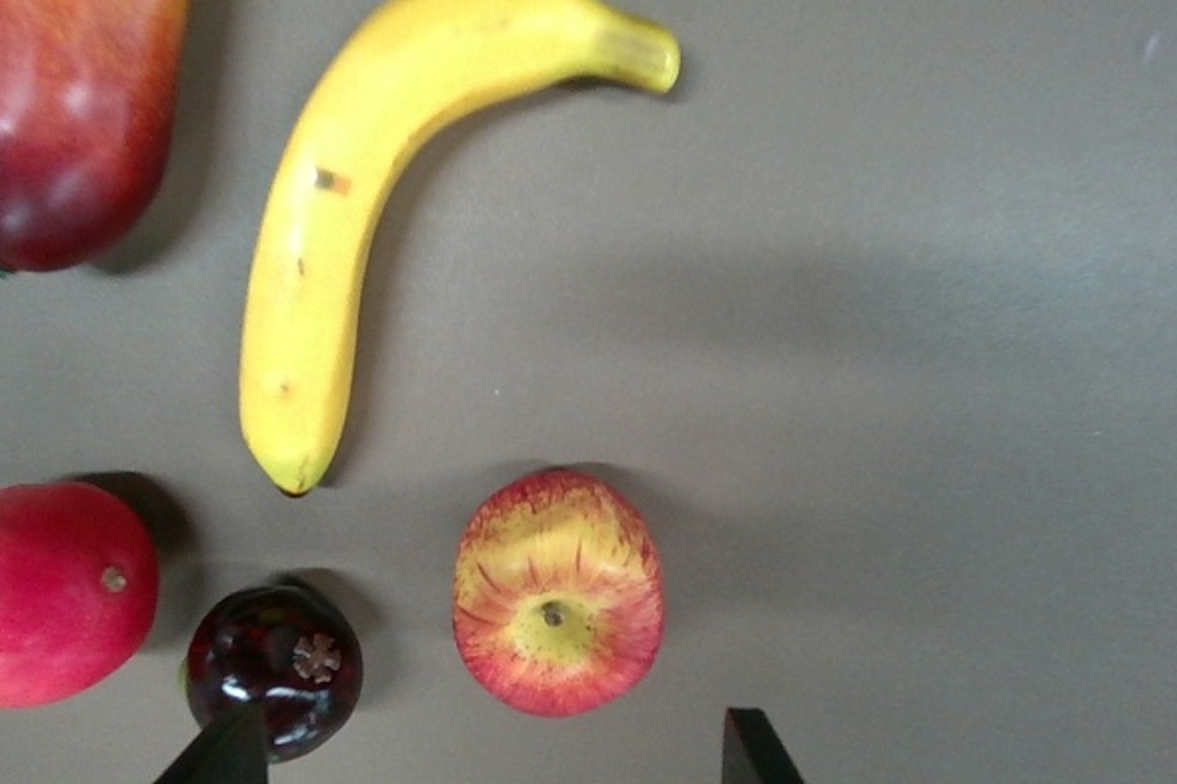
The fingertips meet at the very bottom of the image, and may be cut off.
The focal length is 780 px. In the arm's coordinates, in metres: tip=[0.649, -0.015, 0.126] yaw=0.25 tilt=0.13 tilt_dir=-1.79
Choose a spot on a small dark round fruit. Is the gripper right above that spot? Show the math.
Small dark round fruit: at (275, 665)
Where the gripper would land: (521, 619)
Gap right in the picture ~ -0.082 m
Gap up in the picture ~ -0.021 m
Picture right, in the arm's axes = (cos(yaw), sin(yaw)) = (cos(0.25), sin(0.25)) = (0.969, 0.247)
Picture up, in the arm's axes = (-sin(yaw), cos(yaw)) = (-0.247, 0.969)
Move = gap right * picture right + gap up * picture up = -0.082 * (0.969, 0.247) + (-0.021) * (-0.247, 0.969) = (-0.074, -0.041) m
Target = tip + move = (0.649, -0.015) + (-0.074, -0.041) = (0.575, -0.056) m
Distance to move = sqrt((-0.074)**2 + (-0.041)**2) = 0.085 m
Lined up (within 0.02 m)? 0.085 >= 0.02, so no
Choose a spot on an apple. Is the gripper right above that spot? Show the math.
Apple: at (561, 593)
Where the gripper would land: (521, 619)
Gap right in the picture ~ 0.013 m
Gap up in the picture ~ 0.009 m
Picture right, in the arm's axes = (cos(yaw), sin(yaw)) = (cos(0.25), sin(0.25)) = (0.969, 0.247)
Picture up, in the arm's axes = (-sin(yaw), cos(yaw)) = (-0.247, 0.969)
Move = gap right * picture right + gap up * picture up = 0.013 * (0.969, 0.247) + 0.009 * (-0.247, 0.969) = (0.010, 0.012) m
Target = tip + move = (0.649, -0.015) + (0.010, 0.012) = (0.659, -0.003) m
Distance to move = sqrt(0.010**2 + 0.012**2) = 0.016 m
Lined up (within 0.02 m)? 0.016 < 0.02, so yes
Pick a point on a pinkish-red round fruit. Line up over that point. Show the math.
Pinkish-red round fruit: at (23, 593)
Where the gripper would land: (521, 619)
Gap right in the picture ~ -0.153 m
Gap up in the picture ~ 0.008 m
Picture right, in the arm's axes = (cos(yaw), sin(yaw)) = (cos(0.25), sin(0.25)) = (0.969, 0.247)
Picture up, in the arm's axes = (-sin(yaw), cos(yaw)) = (-0.247, 0.969)
Move = gap right * picture right + gap up * picture up = -0.153 * (0.969, 0.247) + 0.008 * (-0.247, 0.969) = (-0.150, -0.030) m
Target = tip + move = (0.649, -0.015) + (-0.150, -0.030) = (0.499, -0.045) m
Distance to move = sqrt((-0.150)**2 + (-0.030)**2) = 0.153 m
Lined up before the move (within 0.02 m)? 0.153 >= 0.02, so no
